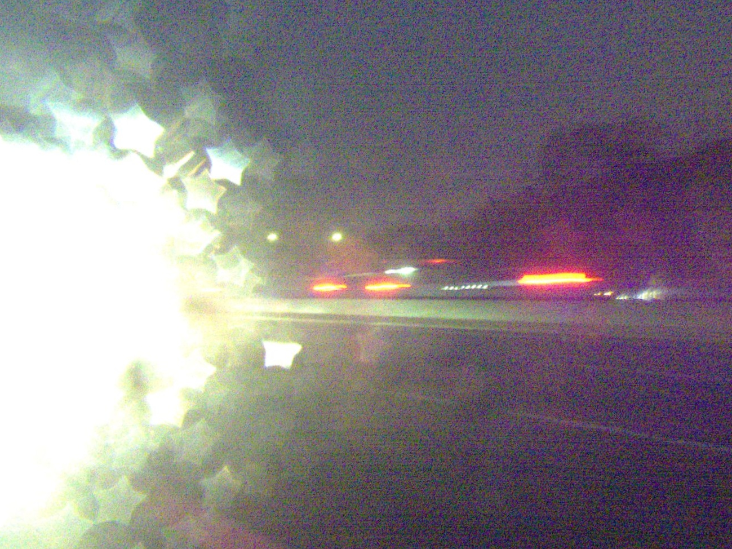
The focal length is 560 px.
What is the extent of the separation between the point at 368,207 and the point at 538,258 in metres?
58.9

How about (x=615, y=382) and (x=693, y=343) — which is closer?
(x=615, y=382)

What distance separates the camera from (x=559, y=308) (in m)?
15.4

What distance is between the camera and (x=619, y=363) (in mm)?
9740

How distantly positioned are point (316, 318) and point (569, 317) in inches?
442

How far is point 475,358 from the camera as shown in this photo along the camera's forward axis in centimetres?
1094

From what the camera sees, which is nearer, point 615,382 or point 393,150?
point 393,150

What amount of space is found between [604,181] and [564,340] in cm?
4979

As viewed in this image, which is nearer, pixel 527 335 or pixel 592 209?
pixel 527 335

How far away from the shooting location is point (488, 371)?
30.0ft

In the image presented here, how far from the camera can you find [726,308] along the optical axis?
12.3 metres

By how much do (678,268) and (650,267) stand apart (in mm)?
2524

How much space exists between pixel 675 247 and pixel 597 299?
1279 inches

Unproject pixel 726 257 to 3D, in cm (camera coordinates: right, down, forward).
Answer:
(2495, -116, 3775)

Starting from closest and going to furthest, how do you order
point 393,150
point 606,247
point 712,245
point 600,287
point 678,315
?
point 393,150 → point 678,315 → point 600,287 → point 712,245 → point 606,247

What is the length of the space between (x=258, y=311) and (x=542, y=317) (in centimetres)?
1515

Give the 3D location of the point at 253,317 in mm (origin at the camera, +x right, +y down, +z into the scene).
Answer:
(-5377, 1986, 27122)

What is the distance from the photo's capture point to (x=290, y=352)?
1300 centimetres

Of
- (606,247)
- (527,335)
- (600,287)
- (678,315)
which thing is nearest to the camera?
(678,315)

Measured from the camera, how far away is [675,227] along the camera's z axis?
42971 mm

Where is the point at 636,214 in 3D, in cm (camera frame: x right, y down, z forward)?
(2412, -521, 4915)

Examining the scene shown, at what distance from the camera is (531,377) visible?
853 cm

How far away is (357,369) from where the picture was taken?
32.5 ft
